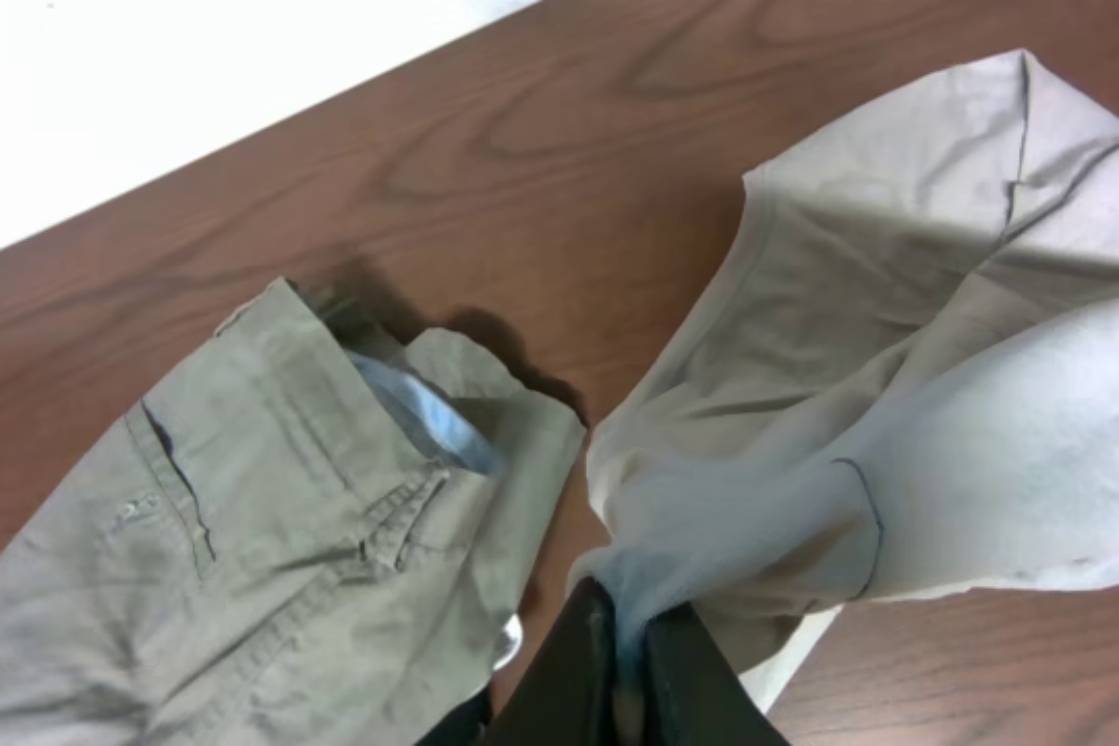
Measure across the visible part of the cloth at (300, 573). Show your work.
Actual span ≈ 24.7 cm
Opposite edges: (63, 483), (495, 647)
Apparent span = sqrt((495 - 63)^2 + (647 - 483)^2) = 462 px
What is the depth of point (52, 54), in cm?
44.6
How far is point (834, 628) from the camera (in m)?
0.356
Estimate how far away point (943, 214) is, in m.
0.379
